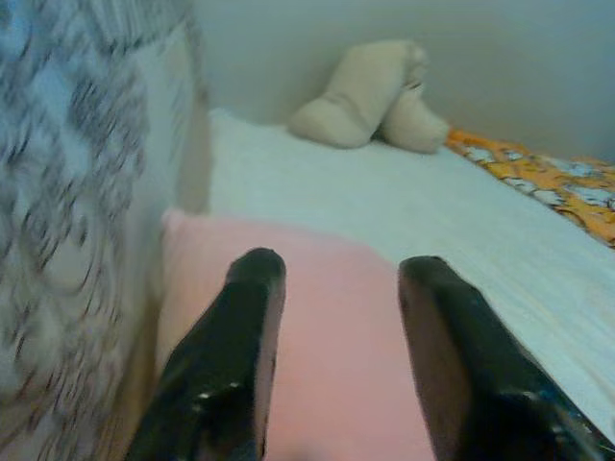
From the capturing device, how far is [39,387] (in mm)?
124

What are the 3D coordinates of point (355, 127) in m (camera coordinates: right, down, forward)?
(0.126, -0.299, 1.104)

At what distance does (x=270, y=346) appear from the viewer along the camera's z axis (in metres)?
0.070

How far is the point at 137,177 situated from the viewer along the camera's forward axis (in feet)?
0.928

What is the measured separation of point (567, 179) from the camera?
128.3 cm

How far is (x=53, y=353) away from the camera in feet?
0.434

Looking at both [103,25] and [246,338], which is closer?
[246,338]

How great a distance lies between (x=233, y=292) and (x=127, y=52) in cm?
27.6

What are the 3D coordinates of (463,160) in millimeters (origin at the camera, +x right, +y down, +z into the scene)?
(494, -232, 1256)

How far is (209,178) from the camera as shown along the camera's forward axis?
740mm

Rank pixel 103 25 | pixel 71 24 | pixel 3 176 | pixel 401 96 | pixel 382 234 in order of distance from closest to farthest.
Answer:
pixel 3 176 → pixel 71 24 → pixel 103 25 → pixel 382 234 → pixel 401 96

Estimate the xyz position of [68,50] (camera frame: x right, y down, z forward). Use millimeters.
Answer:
(-109, -83, 175)

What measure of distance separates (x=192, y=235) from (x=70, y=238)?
18.6 centimetres

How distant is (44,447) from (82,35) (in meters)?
0.183

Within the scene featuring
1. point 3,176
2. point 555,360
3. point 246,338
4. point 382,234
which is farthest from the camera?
point 382,234

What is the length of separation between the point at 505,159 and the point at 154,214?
131.0cm

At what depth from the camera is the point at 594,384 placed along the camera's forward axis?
0.450 meters

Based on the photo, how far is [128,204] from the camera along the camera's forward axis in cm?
24.6

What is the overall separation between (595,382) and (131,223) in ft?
1.717

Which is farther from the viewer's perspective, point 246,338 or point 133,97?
point 133,97

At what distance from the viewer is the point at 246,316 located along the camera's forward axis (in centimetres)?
6.7

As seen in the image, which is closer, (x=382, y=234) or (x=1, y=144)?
(x=1, y=144)

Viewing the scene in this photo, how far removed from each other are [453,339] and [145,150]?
317mm
